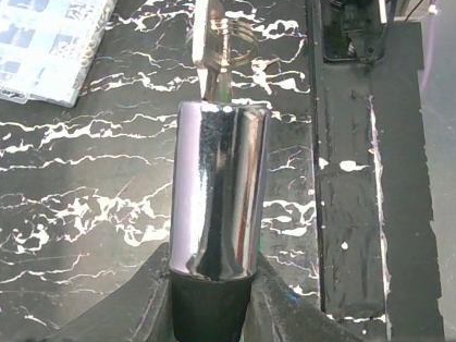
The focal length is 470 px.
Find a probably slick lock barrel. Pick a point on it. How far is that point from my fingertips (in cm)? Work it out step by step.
Where the fingertips would meet: at (210, 255), depth ≈ 14.9 cm
Probably slick lock barrel: at (221, 143), depth ≈ 10.2 cm
Ahead = object depth - fingertip depth = 10.2 - 14.9 = -4.7 cm
Right of the fingertips ≈ 0.3 cm
Down from the fingertips ≈ -3.0 cm
Total distance = √(ahead² + right² + down²) = √((-4.7)² + 0.3² + (-3.0)²) = 5.6 cm
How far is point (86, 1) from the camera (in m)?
0.591
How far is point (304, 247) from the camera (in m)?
0.510
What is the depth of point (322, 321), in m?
0.088
